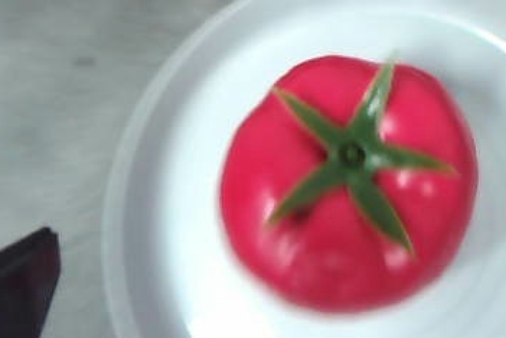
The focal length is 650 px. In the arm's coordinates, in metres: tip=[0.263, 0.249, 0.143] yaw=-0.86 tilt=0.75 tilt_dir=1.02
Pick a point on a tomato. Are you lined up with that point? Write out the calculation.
Tomato: pixel (351, 171)
Spot straight below the gripper: (355, 268)
Gap right in the image ≈ 0.000 m
Gap up in the image ≈ 0.025 m
Image right, in the arm's axes = (cos(yaw), sin(yaw)) = (cos(-0.86), sin(-0.86)) = (0.652, -0.758)
Image up, in the arm's axes = (-sin(yaw), cos(yaw)) = (0.758, 0.652)
Move = gap right × image right + gap up × image up = 0.000 × (0.652, -0.758) + 0.025 × (0.758, 0.652) = (0.019, 0.016) m
New position = tip + move = (0.263, 0.249) + (0.019, 0.016) = (0.282, 0.265) m
Distance to move = √(0.019² + 0.016²) = 0.025 m
Lined up (within 0.02 m)? 0.025 ≥ 0.02, so no
